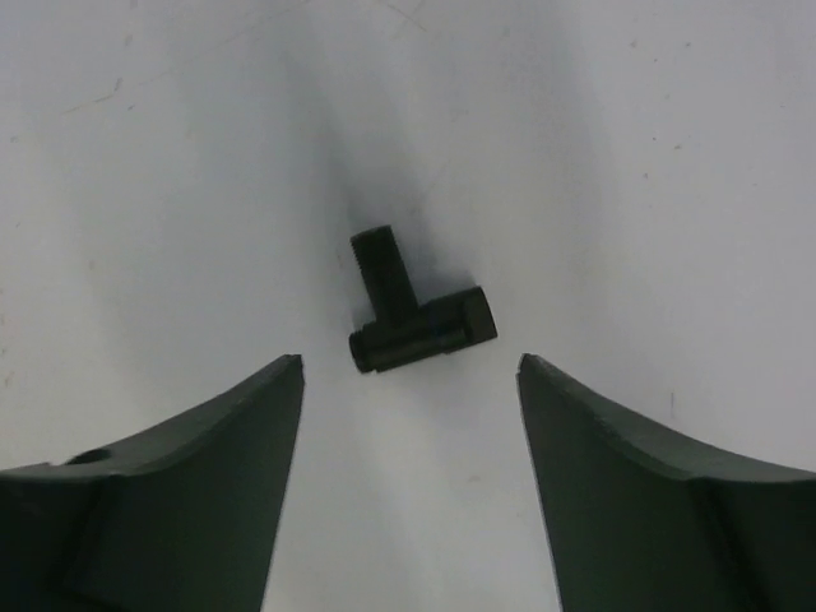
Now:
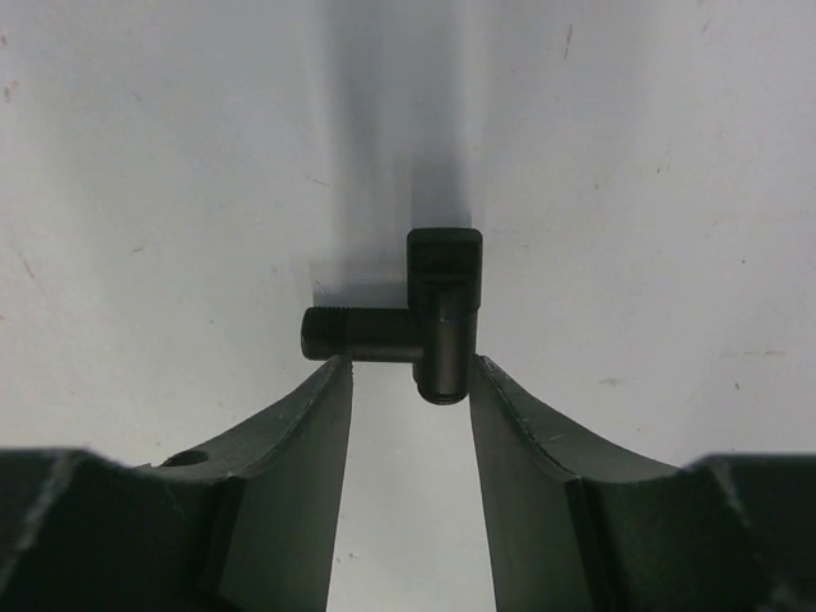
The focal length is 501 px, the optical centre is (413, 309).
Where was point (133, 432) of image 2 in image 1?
out of view
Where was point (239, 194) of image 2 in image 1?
[162, 412]
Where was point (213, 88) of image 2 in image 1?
[133, 349]
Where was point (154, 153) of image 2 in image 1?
[103, 399]
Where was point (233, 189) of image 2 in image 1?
[158, 409]
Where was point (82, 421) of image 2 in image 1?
out of view
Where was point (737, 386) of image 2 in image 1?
hidden
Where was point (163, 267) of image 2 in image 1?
hidden
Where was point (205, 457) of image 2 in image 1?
on the gripper
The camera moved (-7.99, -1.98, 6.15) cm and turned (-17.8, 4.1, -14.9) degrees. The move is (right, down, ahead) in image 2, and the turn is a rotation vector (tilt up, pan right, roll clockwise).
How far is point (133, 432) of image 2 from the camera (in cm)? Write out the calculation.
In image 1: out of view, so can't triangulate
Estimated depth ≈ 22.5 cm
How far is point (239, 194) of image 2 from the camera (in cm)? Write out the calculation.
In image 1: (162, 412)
Lens distortion: small
Without the rotation = (162, 412) rotated by (17.8, -4.1, 14.9) degrees = (116, 181)
Shift in x = 116 − 239 = -123 px
Pixels from centre = 116 − 413 = -297 px
Depth = (focal length × move right − pixels from centre × move ahead) ÷ shift = (501 × (-7.99) − (-297) × 6.15) ÷ (-123) = (-4002.99 − (-1826.55)) ÷ (-123) = -2176.44 ÷ (-123) = 17.7 cm
